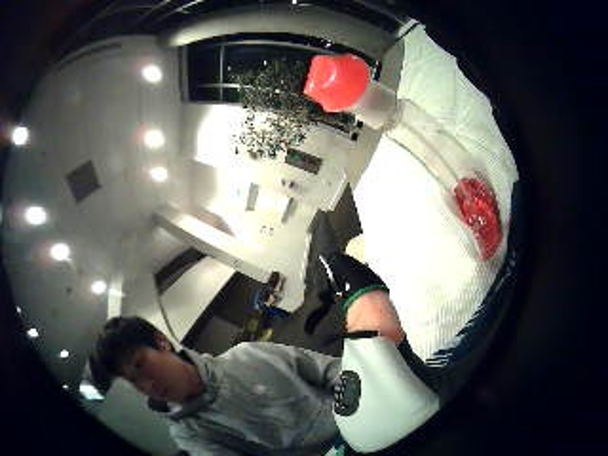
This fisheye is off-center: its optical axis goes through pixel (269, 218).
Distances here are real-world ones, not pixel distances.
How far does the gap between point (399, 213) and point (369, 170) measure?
272 mm

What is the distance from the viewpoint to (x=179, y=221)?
9.862ft

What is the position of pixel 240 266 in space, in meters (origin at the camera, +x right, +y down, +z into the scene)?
(-0.558, 0.933, 2.689)

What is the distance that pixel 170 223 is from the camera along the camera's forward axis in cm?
294.8

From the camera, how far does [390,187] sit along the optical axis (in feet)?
1.022

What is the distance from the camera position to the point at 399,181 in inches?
10.75

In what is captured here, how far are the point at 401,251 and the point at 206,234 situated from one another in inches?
122.43

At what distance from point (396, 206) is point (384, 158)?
0.192 metres

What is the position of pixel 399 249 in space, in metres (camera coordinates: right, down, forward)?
(0.255, 0.063, 0.224)

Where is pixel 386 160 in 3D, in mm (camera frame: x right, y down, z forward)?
(350, -173, 348)

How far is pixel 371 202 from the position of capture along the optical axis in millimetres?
395

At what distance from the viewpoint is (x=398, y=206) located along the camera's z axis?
0.870 ft

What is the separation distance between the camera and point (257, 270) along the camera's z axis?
256.7 cm

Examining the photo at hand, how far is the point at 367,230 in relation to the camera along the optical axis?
0.374m

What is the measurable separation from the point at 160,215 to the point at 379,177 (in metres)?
3.923

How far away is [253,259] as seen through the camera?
264.0 cm
